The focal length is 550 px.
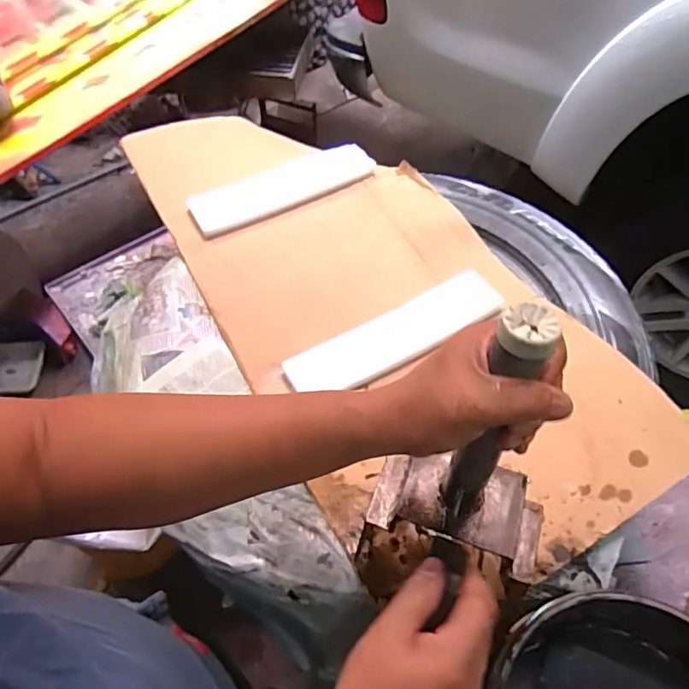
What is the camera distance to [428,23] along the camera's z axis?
1.392 m

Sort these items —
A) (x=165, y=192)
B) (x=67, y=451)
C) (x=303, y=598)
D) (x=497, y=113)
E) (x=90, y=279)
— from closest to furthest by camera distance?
(x=67, y=451) < (x=303, y=598) < (x=165, y=192) < (x=90, y=279) < (x=497, y=113)

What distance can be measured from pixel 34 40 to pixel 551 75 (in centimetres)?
136.3

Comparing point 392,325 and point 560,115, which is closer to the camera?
point 392,325

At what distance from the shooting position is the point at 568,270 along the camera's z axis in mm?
739

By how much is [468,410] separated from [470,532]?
0.531ft

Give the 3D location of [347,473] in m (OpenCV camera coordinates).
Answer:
(0.003, 0.137, 0.588)

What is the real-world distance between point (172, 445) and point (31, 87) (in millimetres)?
1406

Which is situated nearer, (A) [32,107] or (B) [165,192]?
(B) [165,192]

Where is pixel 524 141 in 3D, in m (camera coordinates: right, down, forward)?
(0.443, -0.500, 1.356)

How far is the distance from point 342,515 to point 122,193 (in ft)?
7.592

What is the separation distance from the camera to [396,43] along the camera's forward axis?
56.08 inches

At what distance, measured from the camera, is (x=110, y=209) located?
248.1cm

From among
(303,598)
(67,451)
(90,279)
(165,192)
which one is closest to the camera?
(67,451)

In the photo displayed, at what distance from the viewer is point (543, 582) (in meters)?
0.522

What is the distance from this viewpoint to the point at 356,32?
4.789ft

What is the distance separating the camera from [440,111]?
1.492 meters

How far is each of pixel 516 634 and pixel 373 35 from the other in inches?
56.78

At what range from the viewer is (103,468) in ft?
1.204

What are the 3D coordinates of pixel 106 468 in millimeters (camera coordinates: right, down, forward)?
(-159, 82, 367)

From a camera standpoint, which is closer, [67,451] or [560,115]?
[67,451]

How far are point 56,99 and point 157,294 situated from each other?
2.950 feet

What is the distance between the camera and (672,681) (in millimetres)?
477
